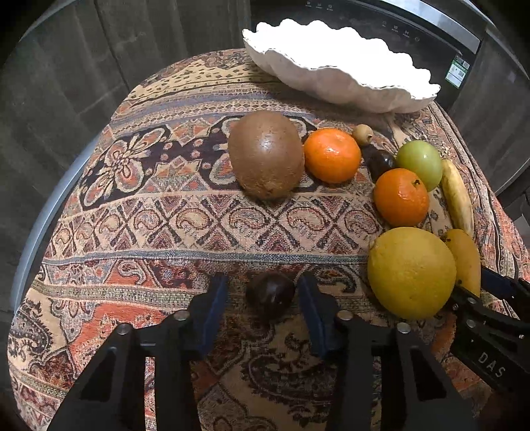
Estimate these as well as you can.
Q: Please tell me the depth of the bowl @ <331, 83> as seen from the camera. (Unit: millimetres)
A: I'd estimate 146 mm.
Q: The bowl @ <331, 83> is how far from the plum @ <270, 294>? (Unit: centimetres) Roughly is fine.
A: My estimate is 18 cm.
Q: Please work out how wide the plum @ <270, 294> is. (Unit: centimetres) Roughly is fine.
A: Probably around 3 cm.
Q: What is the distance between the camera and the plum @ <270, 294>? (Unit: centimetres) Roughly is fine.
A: 11 cm.
